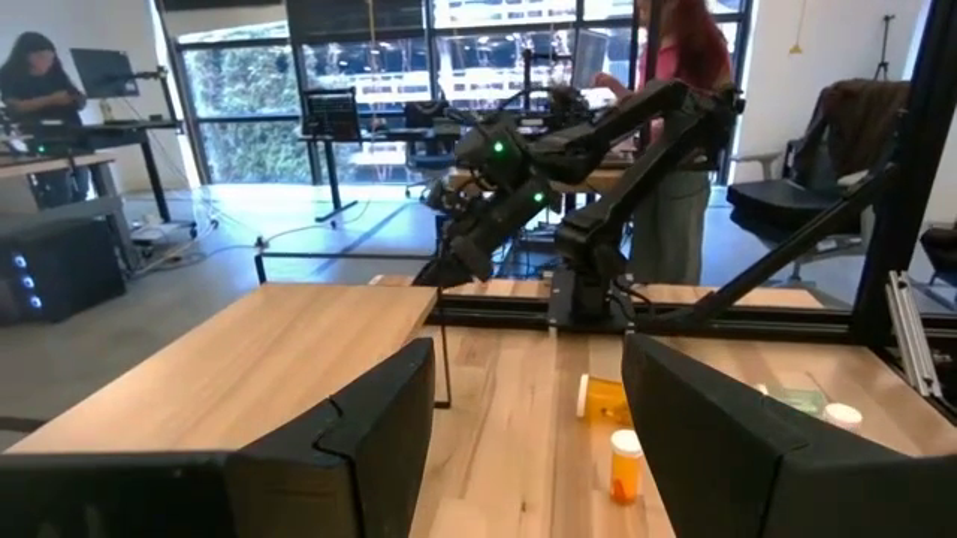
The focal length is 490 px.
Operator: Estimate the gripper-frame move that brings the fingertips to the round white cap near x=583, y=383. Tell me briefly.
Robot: It's 9.6 cm right, 23.3 cm down and 35.3 cm forward.
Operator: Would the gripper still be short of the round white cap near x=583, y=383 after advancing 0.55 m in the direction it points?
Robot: No
